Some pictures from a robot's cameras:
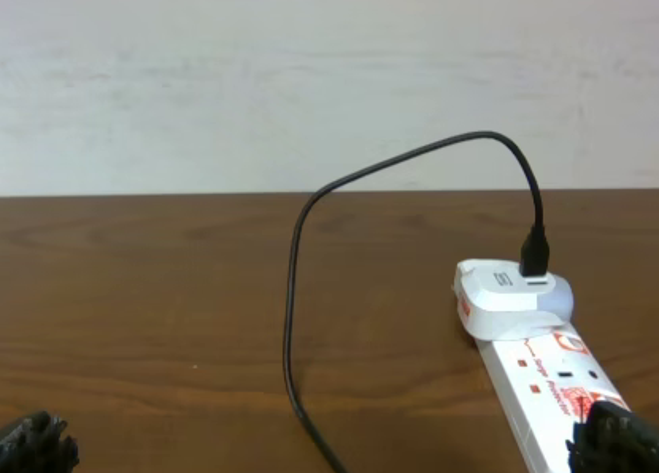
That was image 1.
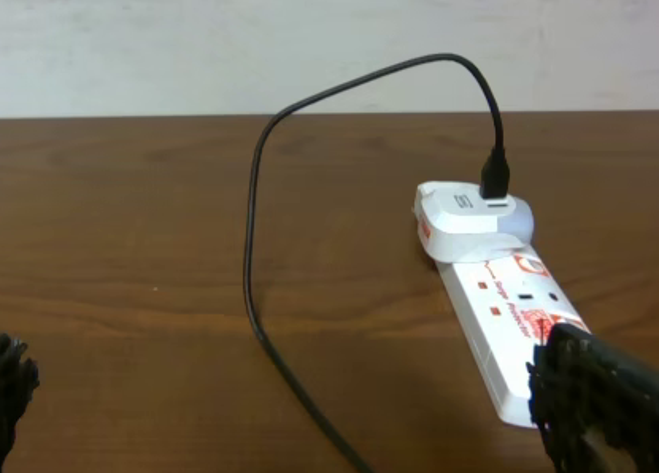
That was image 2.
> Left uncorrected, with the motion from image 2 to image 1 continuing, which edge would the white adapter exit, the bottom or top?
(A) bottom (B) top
(A) bottom
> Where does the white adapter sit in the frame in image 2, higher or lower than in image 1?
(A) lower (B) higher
(B) higher
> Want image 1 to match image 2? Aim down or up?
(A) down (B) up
(A) down
